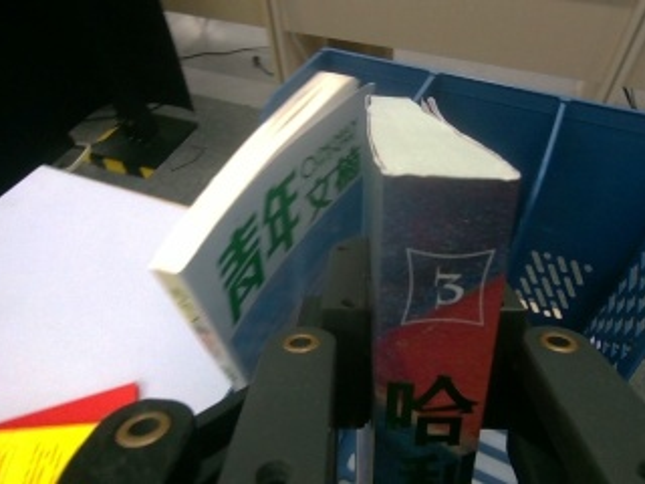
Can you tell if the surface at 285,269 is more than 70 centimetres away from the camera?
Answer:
No.
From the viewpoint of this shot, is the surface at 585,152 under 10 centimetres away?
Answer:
No.
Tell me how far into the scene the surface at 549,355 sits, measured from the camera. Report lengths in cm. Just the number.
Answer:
6.5
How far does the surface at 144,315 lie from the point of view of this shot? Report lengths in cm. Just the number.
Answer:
50.9
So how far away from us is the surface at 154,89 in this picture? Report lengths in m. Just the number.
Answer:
1.570
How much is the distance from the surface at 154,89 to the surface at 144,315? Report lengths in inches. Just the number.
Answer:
50.5
